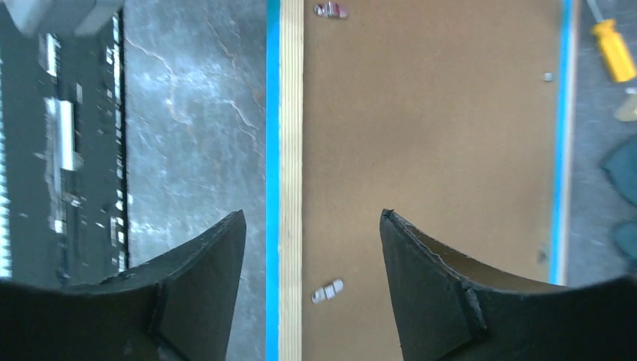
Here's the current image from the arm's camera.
distance camera the yellow-handled screwdriver
I need it in centimetres. Round it. Answer in JSON.

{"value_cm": 35}

Exercise: find the lateral displacement from the fingertips to the yellow-handled screwdriver. I need it in centimetres. Round it. Answer in JSON. Count right as positive.

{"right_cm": 32}

